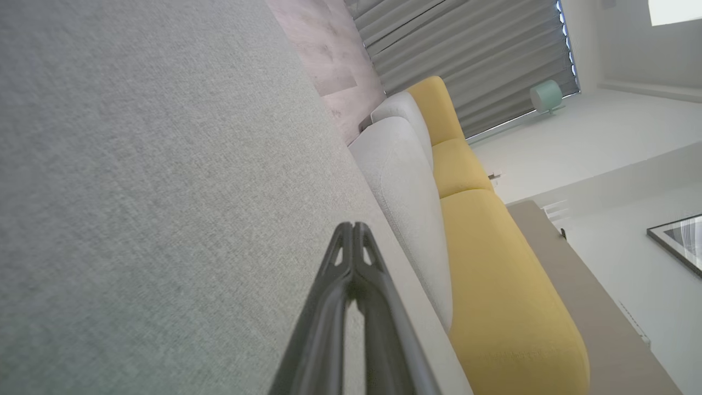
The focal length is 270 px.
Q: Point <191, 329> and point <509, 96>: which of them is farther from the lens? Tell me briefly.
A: The farther one is point <509, 96>.
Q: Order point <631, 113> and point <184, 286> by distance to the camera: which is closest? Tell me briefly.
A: Pretty sure it's point <184, 286>.
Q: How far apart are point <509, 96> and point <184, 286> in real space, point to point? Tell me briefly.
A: It's about 3.86 m.
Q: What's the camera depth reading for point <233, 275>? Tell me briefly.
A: 0.15 m, roughly.
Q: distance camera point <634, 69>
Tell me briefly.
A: Somewhere near 2.36 m.
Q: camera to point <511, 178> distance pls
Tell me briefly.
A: Close to 2.11 m.
